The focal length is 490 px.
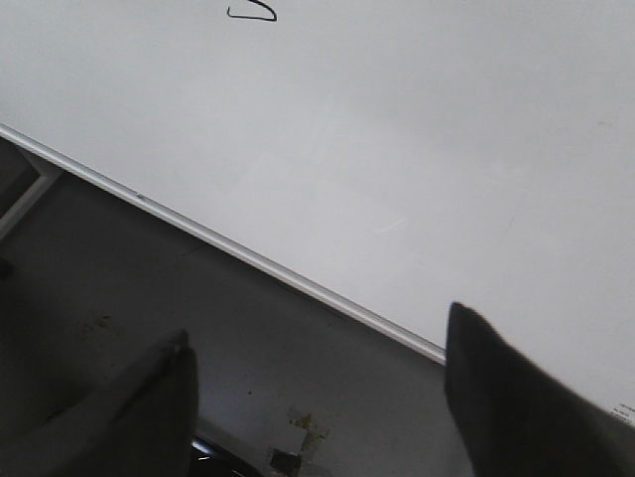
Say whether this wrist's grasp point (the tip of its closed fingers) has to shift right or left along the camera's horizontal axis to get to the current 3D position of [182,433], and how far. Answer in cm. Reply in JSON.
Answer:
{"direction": "left", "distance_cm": 3.1}

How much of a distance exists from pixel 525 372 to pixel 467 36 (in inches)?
12.17

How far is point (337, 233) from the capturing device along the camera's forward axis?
18.07 inches

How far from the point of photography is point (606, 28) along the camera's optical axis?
0.312 m

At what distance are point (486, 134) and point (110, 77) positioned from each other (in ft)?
1.176

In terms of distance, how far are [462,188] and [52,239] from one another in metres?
1.201

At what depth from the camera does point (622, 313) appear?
38.6 centimetres

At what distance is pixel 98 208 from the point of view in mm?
1314

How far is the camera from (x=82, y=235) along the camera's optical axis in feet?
4.226

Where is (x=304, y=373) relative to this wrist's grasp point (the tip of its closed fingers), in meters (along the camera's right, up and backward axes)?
(-0.027, -0.306, -1.019)

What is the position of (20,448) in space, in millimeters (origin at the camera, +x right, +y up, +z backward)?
(-41, -31, -69)

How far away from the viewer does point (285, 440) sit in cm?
107.5

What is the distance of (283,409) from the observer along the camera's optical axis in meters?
1.102

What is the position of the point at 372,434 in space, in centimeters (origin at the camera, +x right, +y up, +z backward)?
(12.8, -45.8, -108.6)

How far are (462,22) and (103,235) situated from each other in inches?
45.65

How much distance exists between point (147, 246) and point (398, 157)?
1.004 m

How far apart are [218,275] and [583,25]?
1035 millimetres

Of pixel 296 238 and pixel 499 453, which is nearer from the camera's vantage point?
pixel 499 453

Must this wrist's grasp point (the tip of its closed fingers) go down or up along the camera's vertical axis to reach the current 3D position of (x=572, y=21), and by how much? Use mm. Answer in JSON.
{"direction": "up", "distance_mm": 164}

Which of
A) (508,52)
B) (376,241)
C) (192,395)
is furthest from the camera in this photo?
(376,241)

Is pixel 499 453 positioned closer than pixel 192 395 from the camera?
Yes

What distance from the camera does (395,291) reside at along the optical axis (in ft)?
1.514

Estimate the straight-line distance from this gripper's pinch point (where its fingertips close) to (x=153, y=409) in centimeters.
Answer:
4.2

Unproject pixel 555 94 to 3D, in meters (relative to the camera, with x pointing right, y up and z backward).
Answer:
(0.165, 0.091, -0.339)

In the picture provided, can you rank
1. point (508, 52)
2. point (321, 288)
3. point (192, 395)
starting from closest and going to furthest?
point (192, 395) < point (508, 52) < point (321, 288)

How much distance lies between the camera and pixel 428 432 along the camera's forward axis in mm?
1092
